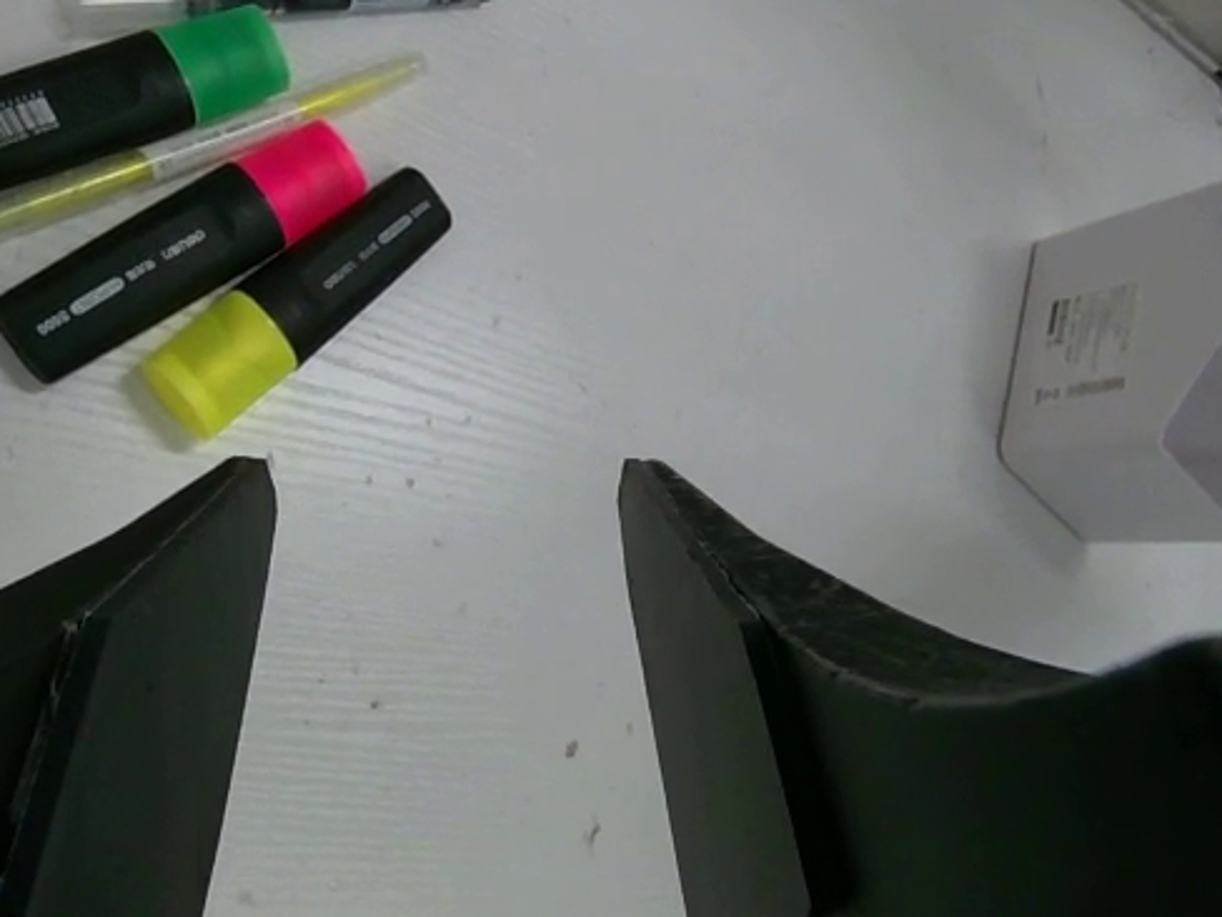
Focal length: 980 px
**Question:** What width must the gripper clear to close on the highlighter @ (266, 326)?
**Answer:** 2.5 cm

